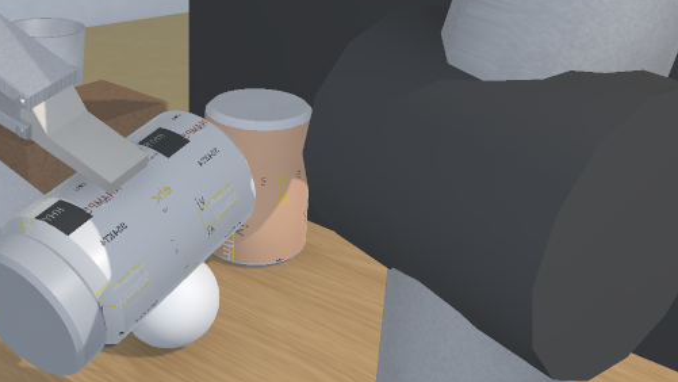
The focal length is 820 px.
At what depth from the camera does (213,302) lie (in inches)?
18.90

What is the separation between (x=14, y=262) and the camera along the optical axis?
0.944ft

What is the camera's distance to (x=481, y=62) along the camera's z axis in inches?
8.94

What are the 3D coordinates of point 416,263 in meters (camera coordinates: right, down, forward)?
(0.022, 0.021, 0.239)

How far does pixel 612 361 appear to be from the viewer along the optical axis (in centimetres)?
24.5

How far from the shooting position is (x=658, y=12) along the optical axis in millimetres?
218

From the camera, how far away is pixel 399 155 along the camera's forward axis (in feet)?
0.77

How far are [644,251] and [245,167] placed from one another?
18.0 cm

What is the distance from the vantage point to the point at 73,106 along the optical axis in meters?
0.32

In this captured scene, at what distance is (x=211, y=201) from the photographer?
0.34m

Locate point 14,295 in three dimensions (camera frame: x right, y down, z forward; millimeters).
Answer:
(-116, 37, 298)

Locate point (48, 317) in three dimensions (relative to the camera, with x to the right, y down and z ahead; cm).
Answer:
(-10.2, 4.4, 29.3)

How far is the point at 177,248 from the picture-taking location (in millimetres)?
326
